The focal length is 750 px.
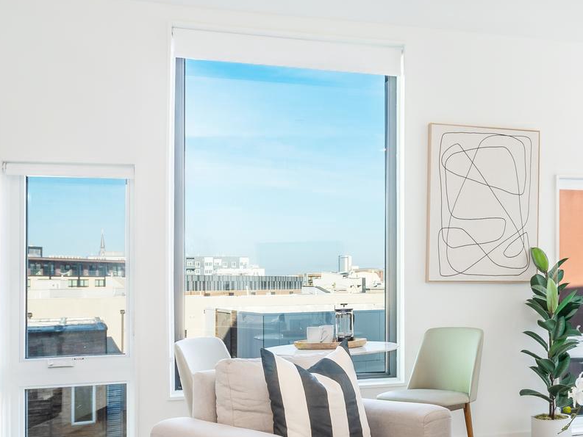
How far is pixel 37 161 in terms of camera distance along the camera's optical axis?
4.66 m

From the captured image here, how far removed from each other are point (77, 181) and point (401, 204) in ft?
6.73

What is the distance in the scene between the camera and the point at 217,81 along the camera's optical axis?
5.05 meters

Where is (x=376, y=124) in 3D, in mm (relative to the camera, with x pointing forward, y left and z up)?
(5272, -609, 650)

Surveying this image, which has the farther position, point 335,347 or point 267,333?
point 267,333

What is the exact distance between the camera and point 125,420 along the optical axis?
4741 millimetres

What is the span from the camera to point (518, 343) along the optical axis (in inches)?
203

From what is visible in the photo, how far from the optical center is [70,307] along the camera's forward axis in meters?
4.75

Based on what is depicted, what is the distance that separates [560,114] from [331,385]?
333 cm

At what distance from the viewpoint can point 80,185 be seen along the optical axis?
4.81 metres

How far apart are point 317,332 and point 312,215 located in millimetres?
1091

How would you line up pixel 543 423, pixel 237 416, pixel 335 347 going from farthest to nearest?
1. pixel 543 423
2. pixel 335 347
3. pixel 237 416

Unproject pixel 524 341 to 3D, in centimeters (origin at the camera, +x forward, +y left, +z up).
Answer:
(516, -167, -88)

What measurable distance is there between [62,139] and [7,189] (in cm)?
43

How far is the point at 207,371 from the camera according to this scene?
3.08 meters

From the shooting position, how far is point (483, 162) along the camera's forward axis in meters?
5.16

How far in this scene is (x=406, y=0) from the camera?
15.3 feet

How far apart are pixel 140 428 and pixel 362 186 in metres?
2.12

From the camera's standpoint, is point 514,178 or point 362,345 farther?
point 514,178

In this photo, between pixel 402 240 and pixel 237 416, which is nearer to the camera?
pixel 237 416

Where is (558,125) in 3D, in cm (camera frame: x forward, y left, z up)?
(531, -195, 67)

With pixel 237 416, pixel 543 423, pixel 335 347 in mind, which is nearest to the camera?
pixel 237 416

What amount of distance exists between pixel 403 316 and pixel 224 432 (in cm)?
261
